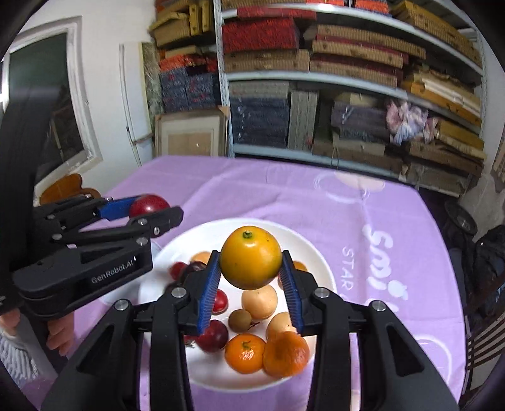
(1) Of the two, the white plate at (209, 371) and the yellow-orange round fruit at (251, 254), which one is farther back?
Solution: The white plate
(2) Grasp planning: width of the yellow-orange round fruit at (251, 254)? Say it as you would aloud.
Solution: Three centimetres
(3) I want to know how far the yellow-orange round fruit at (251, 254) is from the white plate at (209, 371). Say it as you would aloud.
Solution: Eighteen centimetres
